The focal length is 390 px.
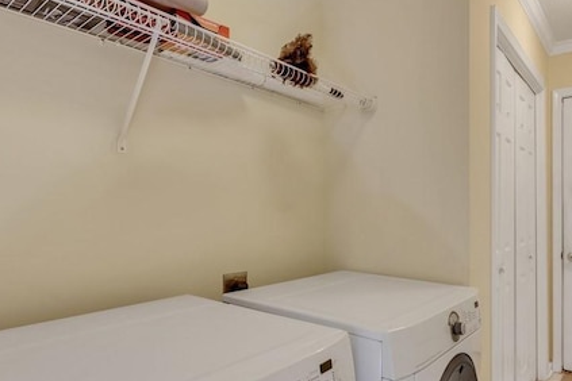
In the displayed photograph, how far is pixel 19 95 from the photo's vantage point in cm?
113

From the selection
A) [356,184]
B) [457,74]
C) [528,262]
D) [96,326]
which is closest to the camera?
[96,326]

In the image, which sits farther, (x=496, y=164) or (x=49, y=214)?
(x=496, y=164)

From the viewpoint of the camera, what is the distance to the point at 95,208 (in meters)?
1.24

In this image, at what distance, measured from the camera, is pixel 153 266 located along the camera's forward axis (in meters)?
1.36

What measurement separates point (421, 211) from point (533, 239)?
4.69 ft

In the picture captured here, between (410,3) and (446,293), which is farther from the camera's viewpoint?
(410,3)

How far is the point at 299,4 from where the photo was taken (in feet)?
6.54

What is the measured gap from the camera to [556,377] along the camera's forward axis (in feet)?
8.66

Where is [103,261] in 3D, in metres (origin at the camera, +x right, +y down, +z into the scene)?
(-0.55, 0.22, 1.24)

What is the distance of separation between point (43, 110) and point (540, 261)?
2939 millimetres

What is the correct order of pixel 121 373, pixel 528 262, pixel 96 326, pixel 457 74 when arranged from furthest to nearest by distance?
pixel 528 262 > pixel 457 74 > pixel 96 326 > pixel 121 373

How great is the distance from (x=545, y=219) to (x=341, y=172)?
182cm

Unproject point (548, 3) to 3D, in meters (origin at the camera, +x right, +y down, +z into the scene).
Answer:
(1.64, -1.16, 2.36)

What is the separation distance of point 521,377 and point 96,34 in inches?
108

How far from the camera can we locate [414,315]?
1.08m

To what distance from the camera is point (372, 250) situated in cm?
184

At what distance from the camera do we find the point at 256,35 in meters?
1.75

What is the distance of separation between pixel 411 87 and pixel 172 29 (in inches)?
41.4

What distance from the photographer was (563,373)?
2.70m

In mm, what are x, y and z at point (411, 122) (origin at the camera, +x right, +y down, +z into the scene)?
(571, -304, 1731)

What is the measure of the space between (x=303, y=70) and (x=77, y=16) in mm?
764

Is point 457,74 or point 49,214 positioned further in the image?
point 457,74
